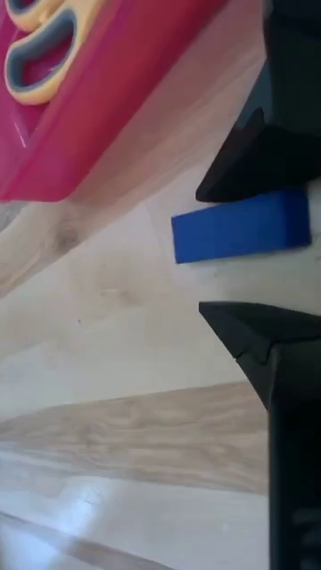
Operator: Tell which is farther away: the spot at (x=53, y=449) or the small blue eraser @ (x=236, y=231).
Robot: It's the spot at (x=53, y=449).
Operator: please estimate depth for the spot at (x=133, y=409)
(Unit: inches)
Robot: 5.6 in or so.
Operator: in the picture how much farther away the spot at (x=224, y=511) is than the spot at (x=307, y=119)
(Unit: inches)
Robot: It's 2.5 in deeper.
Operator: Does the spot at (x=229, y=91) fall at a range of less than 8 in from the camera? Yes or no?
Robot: Yes.
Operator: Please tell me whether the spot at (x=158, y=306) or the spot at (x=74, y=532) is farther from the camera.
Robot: The spot at (x=74, y=532) is further.
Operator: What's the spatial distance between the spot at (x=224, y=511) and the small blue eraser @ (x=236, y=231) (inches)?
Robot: About 4.6 in.
